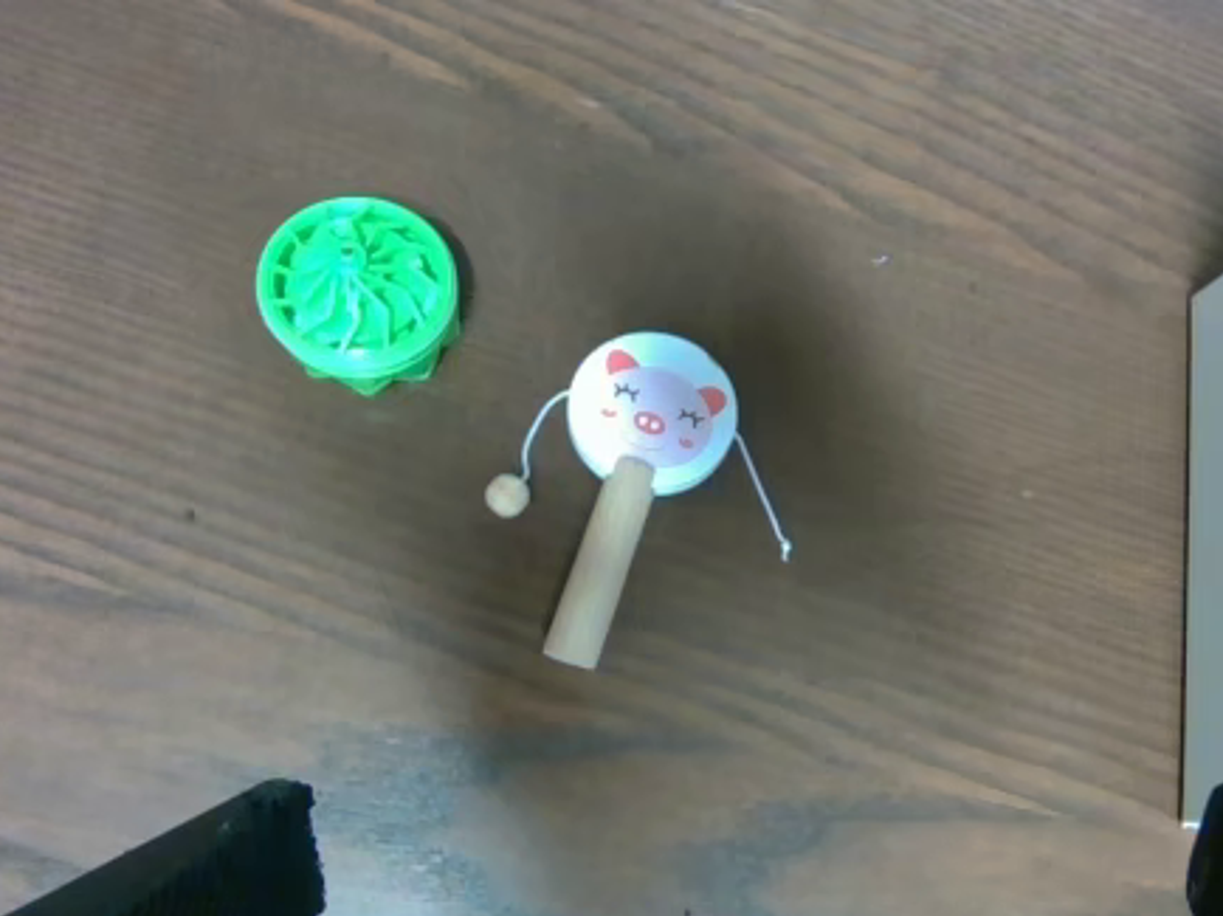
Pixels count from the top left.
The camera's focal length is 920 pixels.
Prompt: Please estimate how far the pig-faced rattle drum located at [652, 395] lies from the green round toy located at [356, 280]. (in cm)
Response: around 8.6 cm

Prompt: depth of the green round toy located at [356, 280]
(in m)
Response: around 0.244 m

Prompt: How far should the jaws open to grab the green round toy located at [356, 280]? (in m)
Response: around 0.051 m

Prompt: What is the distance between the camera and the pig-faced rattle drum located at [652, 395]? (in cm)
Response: around 27.0 cm

